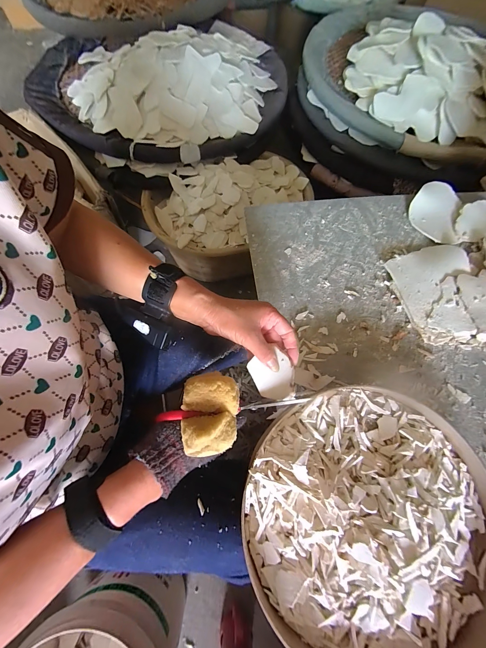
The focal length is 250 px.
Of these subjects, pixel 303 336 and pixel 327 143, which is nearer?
pixel 303 336

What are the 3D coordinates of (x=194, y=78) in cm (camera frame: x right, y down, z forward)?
(-15.6, -78.8, 80.7)

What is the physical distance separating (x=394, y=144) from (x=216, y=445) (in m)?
0.98

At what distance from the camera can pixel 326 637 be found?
27.9 centimetres

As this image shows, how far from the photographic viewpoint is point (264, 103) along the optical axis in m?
0.97

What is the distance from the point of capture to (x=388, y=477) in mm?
315

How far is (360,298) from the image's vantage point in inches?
17.26

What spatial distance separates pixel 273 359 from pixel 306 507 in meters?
0.18

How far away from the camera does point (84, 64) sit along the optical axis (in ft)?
3.19

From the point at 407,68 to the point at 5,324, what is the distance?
1.12m

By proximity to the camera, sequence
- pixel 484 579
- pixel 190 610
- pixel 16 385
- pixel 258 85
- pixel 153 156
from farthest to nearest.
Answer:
pixel 258 85 > pixel 153 156 > pixel 190 610 > pixel 484 579 > pixel 16 385

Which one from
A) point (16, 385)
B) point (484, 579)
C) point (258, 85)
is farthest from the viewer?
point (258, 85)

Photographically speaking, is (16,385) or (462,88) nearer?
(16,385)

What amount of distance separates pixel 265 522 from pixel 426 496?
200 mm

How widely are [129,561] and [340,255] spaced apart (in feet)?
1.82

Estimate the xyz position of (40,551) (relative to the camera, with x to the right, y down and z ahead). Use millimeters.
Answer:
(-165, 185, 205)

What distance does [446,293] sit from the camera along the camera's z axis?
426mm

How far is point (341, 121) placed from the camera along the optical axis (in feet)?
2.72

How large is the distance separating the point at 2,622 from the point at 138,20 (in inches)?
67.76

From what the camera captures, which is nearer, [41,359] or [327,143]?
[41,359]

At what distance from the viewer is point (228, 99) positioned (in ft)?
2.82

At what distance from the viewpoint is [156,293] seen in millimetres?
290

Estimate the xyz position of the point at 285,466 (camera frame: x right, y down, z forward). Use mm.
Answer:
(51, 171, 302)
